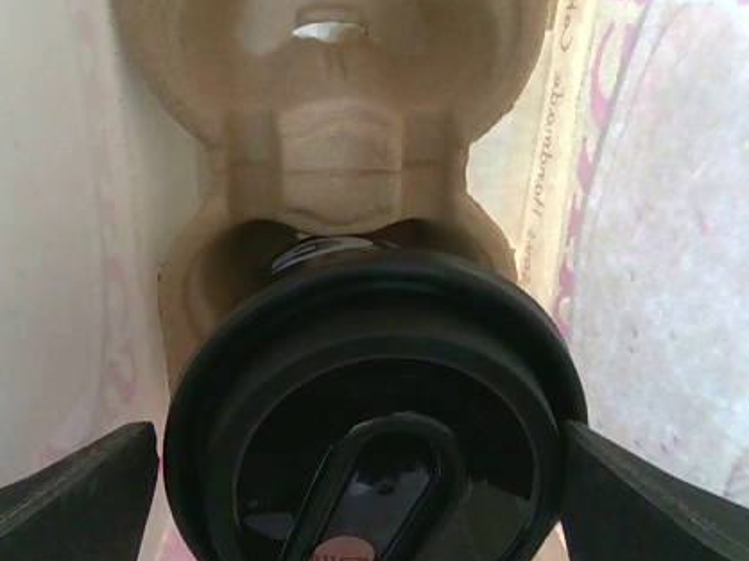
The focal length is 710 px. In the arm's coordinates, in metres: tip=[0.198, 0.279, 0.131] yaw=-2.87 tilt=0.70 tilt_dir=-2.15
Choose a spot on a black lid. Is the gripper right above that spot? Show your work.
Black lid: pixel (364, 450)
Going straight down, the gripper lands at: (352, 437)
Offset right in the picture ≈ -0.006 m
Offset up in the picture ≈ 0.007 m
Picture right, in the arm's axes = (cos(yaw), sin(yaw)) = (cos(-2.87), sin(-2.87)) = (-0.963, -0.268)
Picture up, in the arm's axes = (-sin(yaw), cos(yaw)) = (0.268, -0.963)
Move = offset right × picture right + offset up × picture up = -0.006 × (-0.963, -0.268) + 0.007 × (0.268, -0.963) = (0.008, -0.005) m
Target = tip + move = (0.198, 0.279) + (0.008, -0.005) = (0.206, 0.274) m
Distance to move = √(0.008² + (-0.005)²) = 0.009 m
Lined up (within 0.02 m)? 0.009 < 0.02, so yes
